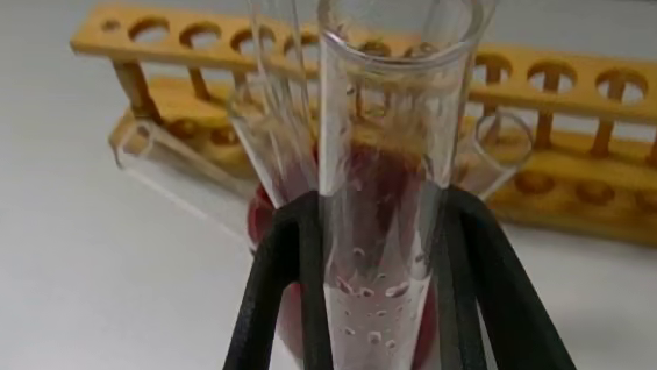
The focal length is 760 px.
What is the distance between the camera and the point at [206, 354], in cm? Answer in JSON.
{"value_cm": 36.3}
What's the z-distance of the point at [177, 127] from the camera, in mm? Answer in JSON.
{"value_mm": 464}
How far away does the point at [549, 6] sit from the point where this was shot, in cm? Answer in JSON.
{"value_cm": 53.5}
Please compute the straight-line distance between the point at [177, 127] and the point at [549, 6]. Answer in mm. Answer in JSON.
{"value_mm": 269}
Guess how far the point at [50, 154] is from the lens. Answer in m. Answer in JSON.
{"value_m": 0.476}
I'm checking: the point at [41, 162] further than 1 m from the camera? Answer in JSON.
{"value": false}
